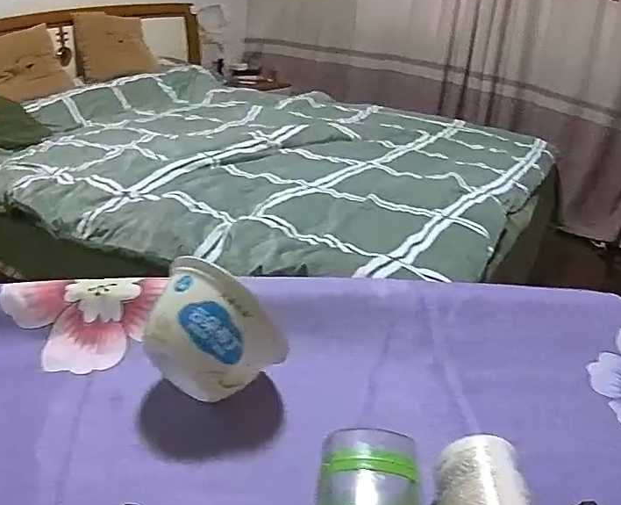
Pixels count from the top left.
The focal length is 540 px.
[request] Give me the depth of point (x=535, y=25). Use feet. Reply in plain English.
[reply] Its depth is about 8.6 feet.
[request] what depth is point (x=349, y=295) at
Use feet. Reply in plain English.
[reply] 1.4 feet.
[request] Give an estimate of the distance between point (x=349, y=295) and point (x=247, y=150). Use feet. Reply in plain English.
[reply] Estimated: 3.7 feet.
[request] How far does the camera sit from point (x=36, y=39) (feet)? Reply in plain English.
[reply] Somewhere near 6.6 feet.
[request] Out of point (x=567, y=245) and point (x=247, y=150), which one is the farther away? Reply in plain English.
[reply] Farther: point (x=567, y=245)
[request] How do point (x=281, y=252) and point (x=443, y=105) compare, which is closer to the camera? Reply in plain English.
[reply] Point (x=281, y=252) is closer.
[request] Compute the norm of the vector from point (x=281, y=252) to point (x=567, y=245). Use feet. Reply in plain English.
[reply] Best guess: 7.5 feet.
